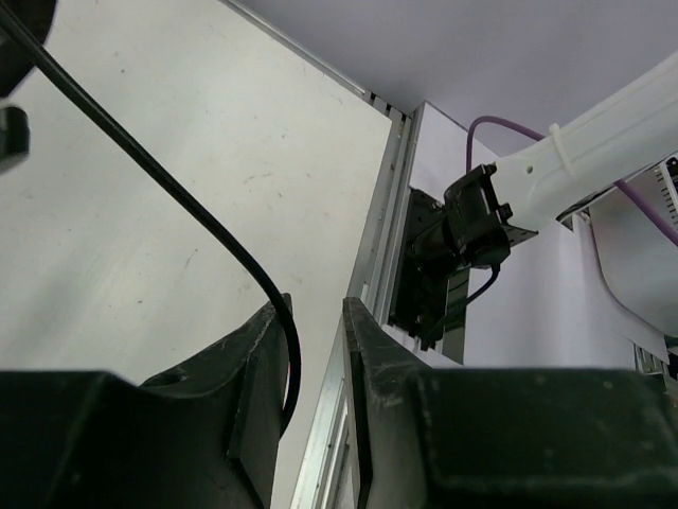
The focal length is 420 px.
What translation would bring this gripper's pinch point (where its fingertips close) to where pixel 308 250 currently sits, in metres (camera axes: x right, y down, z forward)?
(-0.018, -0.025, 0.287)

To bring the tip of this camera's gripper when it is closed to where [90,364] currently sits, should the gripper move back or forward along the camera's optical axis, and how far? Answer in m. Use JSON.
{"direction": "forward", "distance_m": 0.148}

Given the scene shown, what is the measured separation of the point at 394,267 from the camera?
48.3 centimetres

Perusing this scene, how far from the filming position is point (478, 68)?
0.601 meters

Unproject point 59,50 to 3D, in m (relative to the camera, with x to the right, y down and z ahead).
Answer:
(-0.255, -0.196, 0.387)

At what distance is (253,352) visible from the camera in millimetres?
92

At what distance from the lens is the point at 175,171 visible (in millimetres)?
396

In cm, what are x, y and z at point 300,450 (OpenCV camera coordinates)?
(-2.6, 16.0, 34.7)

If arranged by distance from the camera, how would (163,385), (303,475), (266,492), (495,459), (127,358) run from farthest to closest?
(303,475) → (127,358) → (266,492) → (163,385) → (495,459)

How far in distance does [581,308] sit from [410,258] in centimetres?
35.5

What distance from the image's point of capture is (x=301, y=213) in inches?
17.78

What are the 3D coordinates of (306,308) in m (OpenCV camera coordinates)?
(-0.024, 0.048, 0.407)

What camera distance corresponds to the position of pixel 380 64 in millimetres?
622

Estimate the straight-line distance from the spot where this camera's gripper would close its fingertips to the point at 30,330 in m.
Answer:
0.250

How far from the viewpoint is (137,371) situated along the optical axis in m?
0.311

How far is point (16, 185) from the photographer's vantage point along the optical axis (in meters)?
0.321

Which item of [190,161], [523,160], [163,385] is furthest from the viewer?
[190,161]

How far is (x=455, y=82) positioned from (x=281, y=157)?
1.070 feet

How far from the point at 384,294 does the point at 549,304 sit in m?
0.309

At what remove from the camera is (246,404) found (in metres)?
0.081

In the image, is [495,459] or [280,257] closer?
[495,459]

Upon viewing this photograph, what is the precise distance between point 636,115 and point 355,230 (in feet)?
0.907

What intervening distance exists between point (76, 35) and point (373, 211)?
35.8 centimetres

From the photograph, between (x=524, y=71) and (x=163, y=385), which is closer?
(x=163, y=385)

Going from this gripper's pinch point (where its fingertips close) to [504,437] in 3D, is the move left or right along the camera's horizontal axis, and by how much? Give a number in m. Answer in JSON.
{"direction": "right", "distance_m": 0.019}

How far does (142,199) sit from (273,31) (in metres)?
0.353

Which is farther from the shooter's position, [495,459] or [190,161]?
[190,161]
